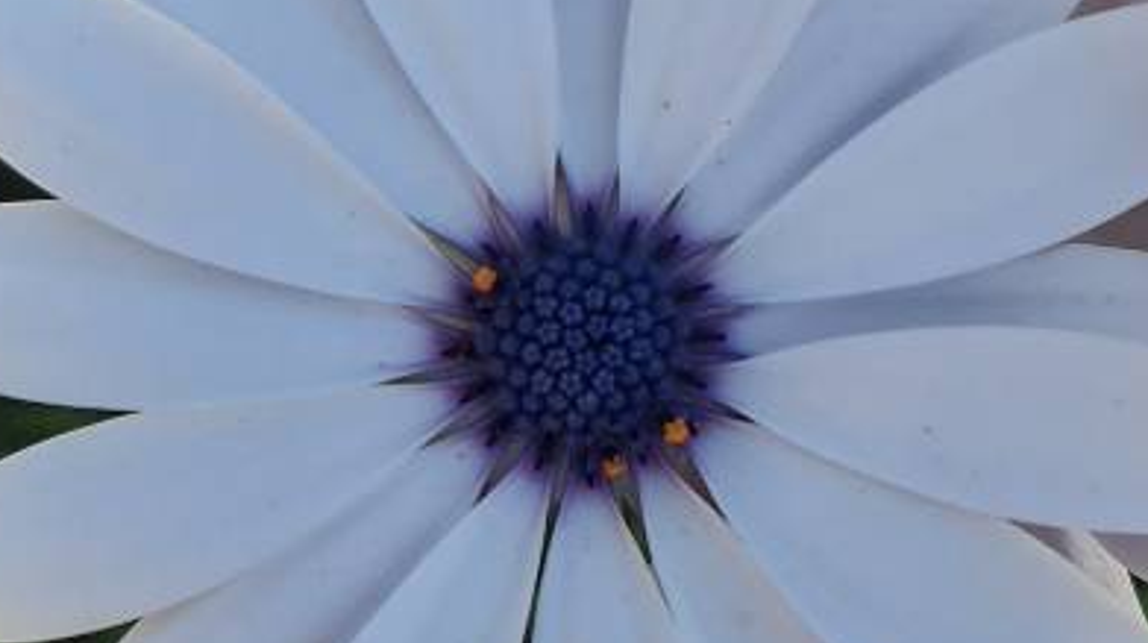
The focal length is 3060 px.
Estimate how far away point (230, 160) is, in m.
0.13
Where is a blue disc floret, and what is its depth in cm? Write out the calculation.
Position in the image: (585, 342)
Opposite edges: (459, 400), (711, 286)
Size in the image = √((711 − 459)² + (400 − 286)²) = 277 px
Real size ≈ 1.3 cm
Distance from the camera = focal length × real size ÷ size in the image = 3060 × 1.3 ÷ 277 = 14.4 cm
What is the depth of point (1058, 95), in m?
0.13
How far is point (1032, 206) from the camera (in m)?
0.13
